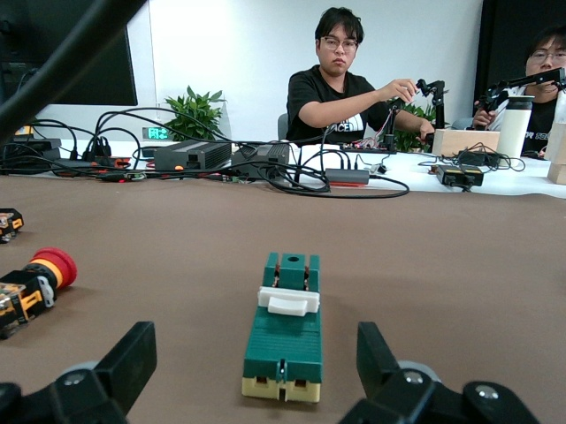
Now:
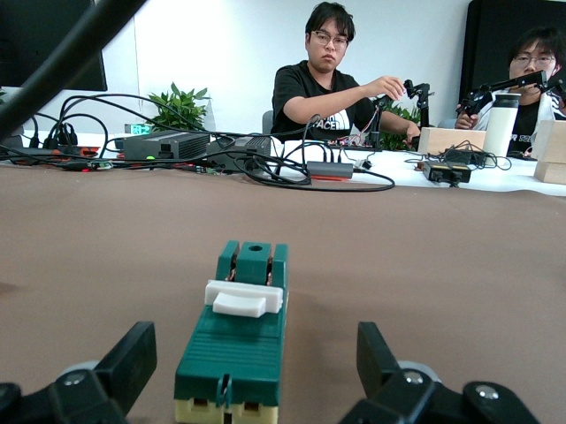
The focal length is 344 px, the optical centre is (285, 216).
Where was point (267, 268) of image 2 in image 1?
[304, 275]
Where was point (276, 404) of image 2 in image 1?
[319, 381]
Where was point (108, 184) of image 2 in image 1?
[144, 194]
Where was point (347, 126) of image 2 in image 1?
[360, 127]
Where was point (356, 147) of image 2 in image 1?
[371, 149]
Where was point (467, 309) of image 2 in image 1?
[473, 309]
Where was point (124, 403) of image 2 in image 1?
on the gripper
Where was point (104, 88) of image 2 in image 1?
[135, 103]
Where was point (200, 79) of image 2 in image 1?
[212, 80]
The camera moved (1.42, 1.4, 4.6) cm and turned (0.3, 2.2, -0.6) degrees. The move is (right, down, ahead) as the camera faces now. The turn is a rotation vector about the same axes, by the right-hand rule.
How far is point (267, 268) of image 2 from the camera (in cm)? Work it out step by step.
Same point in image 1: (304, 275)
Lens distortion: small
Without the rotation = (304, 275) rotated by (-0.3, -2.2, 0.6) degrees = (290, 277)
Shift in x = 290 − 267 = 23 px
Pixels from centre = 290 − 285 = 5 px
Depth = (focal length × move right − pixels from centre × move ahead) / shift = (344 × 1.42 − 5 × 4.6) / 23 = (488.48 − 23) / 23 = 465.48 / 23 = 20.2 cm
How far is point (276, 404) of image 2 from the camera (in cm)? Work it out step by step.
Same point in image 1: (319, 381)
Lens distortion: small
Without the rotation = (319, 381) rotated by (-0.3, -2.2, 0.6) degrees = (304, 383)
Shift in x = 304 − 276 = 28 px
Pixels from centre = 304 − 285 = 19 px
Depth = (focal length × move right − pixels from centre × move ahead) / shift = (344 × 1.42 − 19 × 4.6) / 28 = (488.48 − 87.4) / 28 = 401.08 / 28 = 14.3 cm
